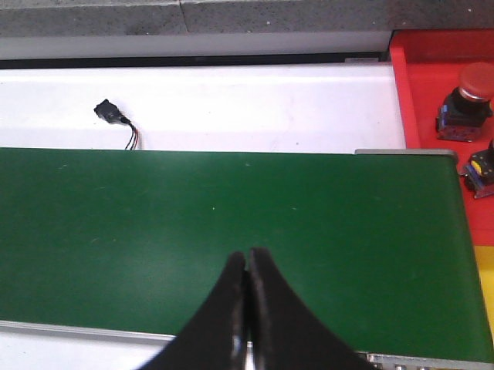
To be in line with the small black connector seen at column 106, row 111, the fingertips should slide sixteen centimetres left.
The planar move that aligns the end effector with the red button is nineteen centimetres right and four centimetres up.
The remaining forward travel before the fingers are even with the small black connector seen at column 106, row 111 is thirty-three centimetres.
